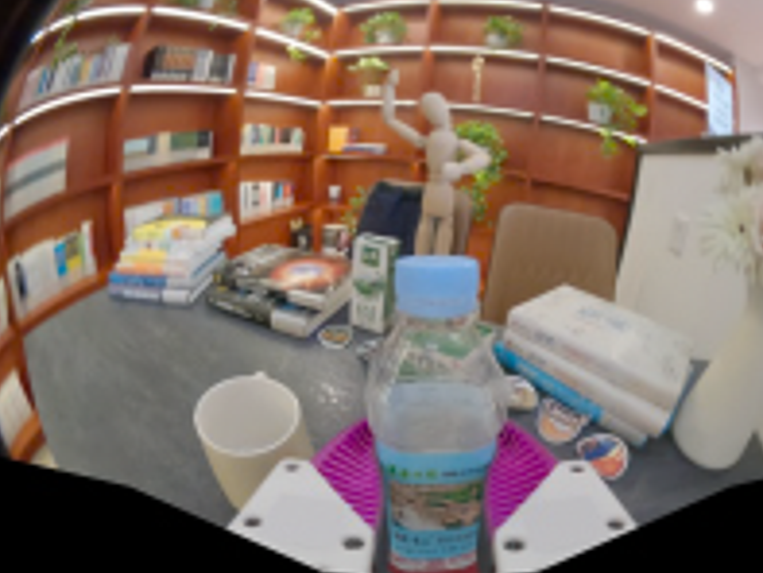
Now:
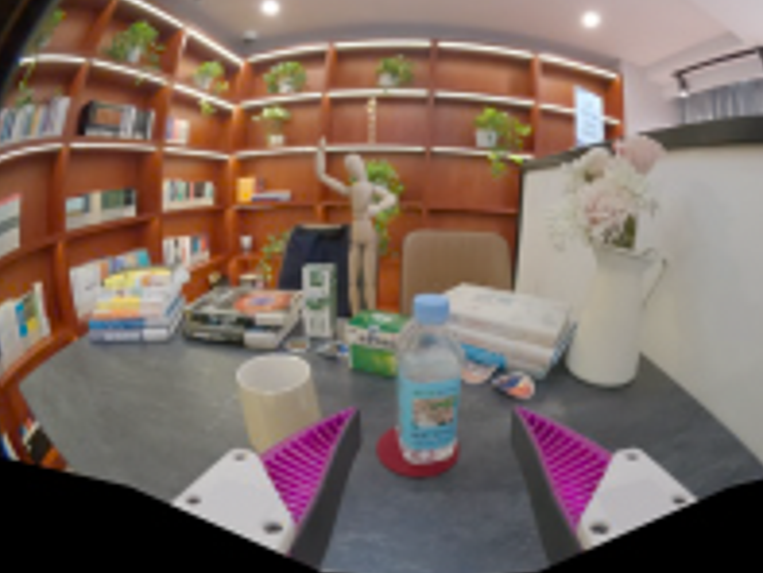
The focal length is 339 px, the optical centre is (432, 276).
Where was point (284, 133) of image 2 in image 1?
[382, 84]
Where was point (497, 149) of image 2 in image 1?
[610, 126]
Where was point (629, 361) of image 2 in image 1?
[741, 440]
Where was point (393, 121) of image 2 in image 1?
[500, 83]
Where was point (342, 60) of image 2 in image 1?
[446, 15]
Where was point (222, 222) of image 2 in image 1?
[310, 170]
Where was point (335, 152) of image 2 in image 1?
hidden
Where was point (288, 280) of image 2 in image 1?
hidden
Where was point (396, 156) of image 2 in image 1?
[502, 119]
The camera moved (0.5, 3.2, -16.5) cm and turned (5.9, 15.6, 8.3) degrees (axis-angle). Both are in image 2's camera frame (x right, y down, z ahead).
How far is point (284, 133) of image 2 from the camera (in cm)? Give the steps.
In image 1: (382, 84)
Lens distortion: too large to triangulate
Depth by eye ≈ 232.3 cm
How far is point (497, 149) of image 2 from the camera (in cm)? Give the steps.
In image 1: (610, 126)
Lens distortion: too large to triangulate
Depth by eye ≈ 224.0 cm
